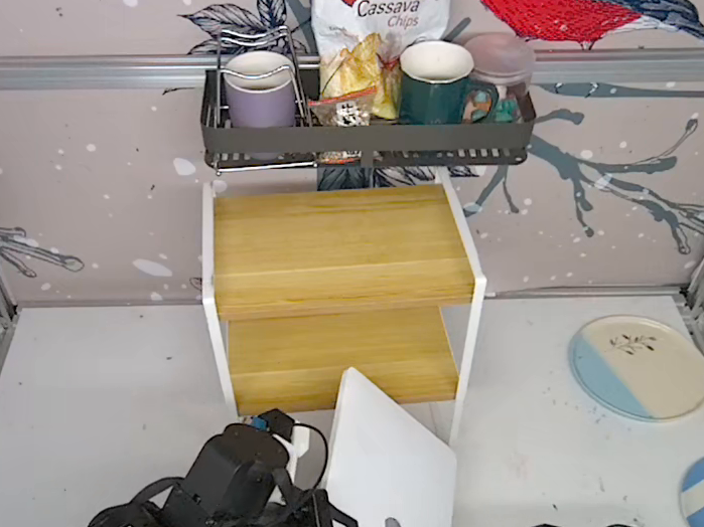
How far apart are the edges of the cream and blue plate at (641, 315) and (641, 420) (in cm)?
20.5
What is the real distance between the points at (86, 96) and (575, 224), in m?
0.790
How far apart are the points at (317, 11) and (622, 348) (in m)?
0.699
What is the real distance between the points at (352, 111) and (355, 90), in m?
0.032
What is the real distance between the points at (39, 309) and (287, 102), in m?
0.636
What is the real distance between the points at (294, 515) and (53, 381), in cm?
66.3
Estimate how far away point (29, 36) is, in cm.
92.6
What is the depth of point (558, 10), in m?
0.934
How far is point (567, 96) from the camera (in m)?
1.031
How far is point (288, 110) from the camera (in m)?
0.847
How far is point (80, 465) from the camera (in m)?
1.026
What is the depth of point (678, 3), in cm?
92.3
